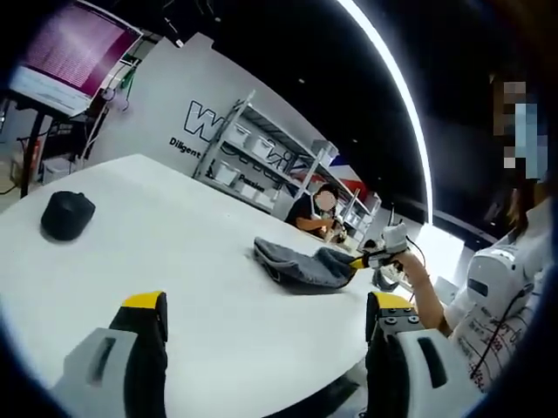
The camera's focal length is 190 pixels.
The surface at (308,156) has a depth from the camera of 327.3 cm.
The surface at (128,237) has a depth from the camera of 19.7 cm.
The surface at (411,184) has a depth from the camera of 376.7 cm.
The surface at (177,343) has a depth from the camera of 10.8 cm.
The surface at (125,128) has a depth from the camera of 170.5 cm.
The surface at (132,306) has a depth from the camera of 6.9 cm.
